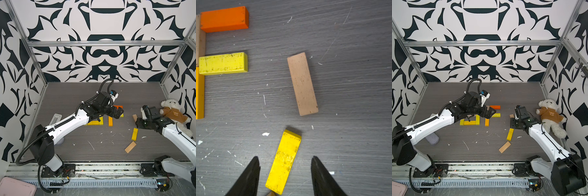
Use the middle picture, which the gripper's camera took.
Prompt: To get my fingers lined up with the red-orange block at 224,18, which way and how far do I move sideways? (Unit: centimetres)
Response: 11.7 centimetres to the left

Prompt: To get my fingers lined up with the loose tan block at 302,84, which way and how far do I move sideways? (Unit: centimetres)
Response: 2.1 centimetres to the right

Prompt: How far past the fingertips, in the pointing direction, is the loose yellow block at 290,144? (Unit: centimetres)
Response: ~6.3 centimetres

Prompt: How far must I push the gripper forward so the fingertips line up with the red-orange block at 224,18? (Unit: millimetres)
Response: ~174 millimetres

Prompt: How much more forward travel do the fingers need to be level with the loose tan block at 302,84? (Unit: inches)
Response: ~4.0 inches

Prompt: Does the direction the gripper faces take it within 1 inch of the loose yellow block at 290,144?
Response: no

